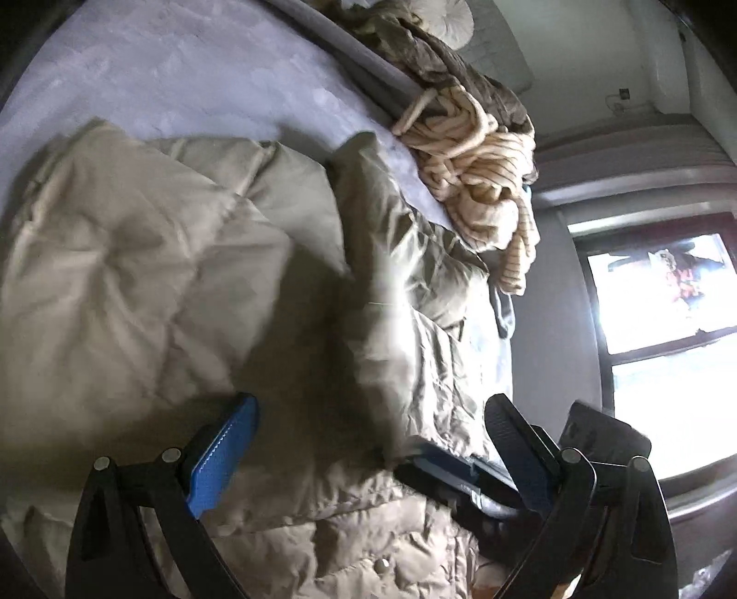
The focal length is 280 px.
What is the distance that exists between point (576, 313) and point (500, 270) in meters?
0.672

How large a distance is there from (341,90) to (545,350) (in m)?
1.173

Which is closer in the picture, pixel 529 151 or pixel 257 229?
pixel 257 229

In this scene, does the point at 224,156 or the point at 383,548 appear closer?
the point at 224,156

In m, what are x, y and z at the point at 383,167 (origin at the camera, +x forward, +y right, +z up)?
(0.214, 0.012, 0.120)

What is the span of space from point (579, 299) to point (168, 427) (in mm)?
1370

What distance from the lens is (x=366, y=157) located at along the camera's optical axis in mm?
205

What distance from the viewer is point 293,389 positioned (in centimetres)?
13.7

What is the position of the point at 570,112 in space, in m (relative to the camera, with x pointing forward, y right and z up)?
(1.032, 1.184, 1.178)

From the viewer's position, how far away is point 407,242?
0.232 m

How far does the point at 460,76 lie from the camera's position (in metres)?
0.316

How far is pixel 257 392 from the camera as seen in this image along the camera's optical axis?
123 mm

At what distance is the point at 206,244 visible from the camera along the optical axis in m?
0.108

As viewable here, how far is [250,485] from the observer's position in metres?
0.110

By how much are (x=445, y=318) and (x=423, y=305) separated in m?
0.043

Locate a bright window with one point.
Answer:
(663,346)

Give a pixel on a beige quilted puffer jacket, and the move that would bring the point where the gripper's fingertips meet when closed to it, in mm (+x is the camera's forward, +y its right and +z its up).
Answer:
[152, 286], offset (-43, -85, 45)

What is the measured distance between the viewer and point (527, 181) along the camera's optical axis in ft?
2.109

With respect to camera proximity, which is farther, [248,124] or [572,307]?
[572,307]

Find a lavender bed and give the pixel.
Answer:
(161, 78)
